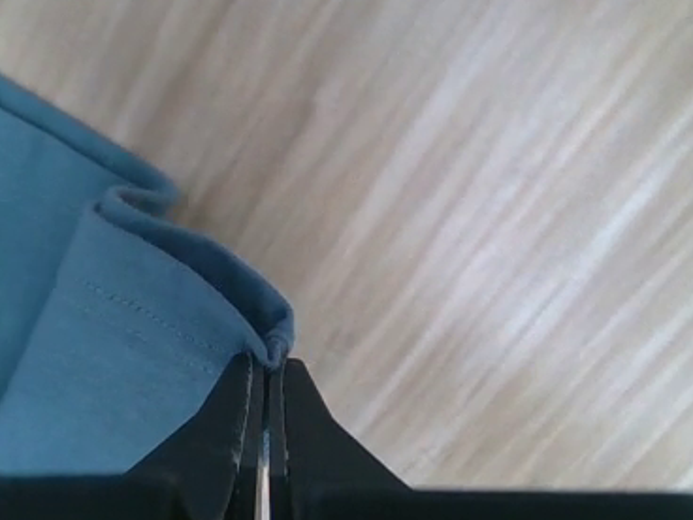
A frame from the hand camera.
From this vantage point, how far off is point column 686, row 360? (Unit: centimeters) It's about 19.7 cm away.
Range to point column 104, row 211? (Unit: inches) Looks like 6.9 in.
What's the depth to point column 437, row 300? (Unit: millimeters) I'd say 191 mm.
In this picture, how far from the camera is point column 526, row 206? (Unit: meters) It's roughly 0.184 m from the lens.
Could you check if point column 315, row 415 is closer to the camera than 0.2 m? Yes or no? Yes.
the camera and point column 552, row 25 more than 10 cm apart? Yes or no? Yes.
